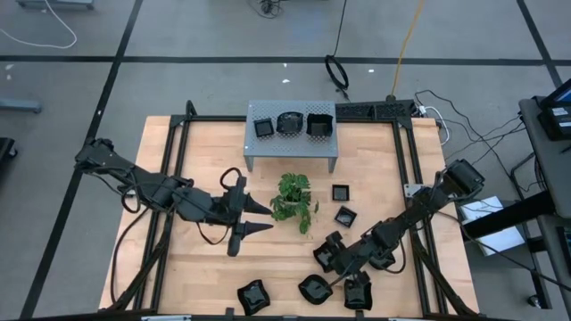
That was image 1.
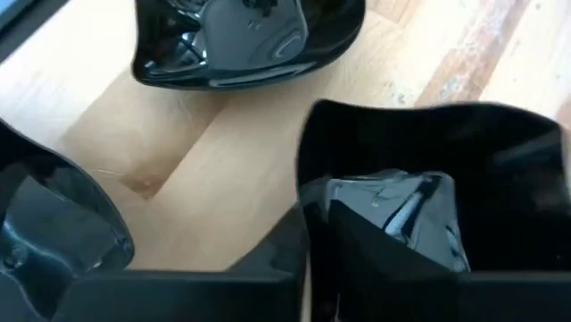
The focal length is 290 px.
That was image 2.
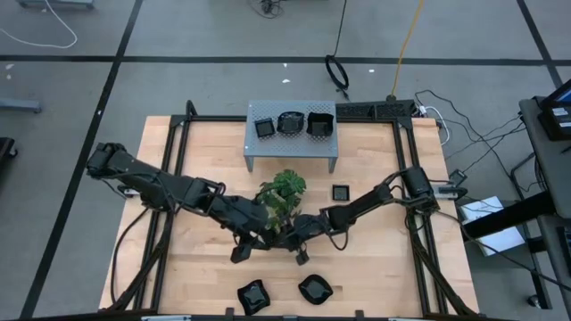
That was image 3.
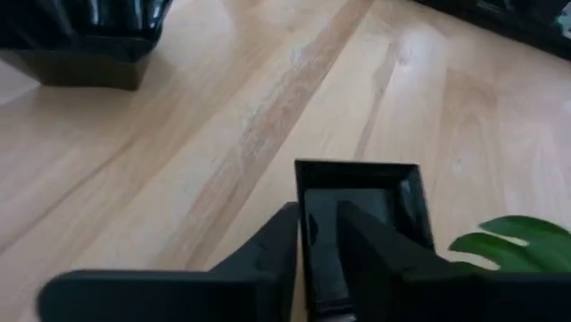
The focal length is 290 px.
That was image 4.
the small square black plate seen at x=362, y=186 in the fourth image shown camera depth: 12.4 centimeters
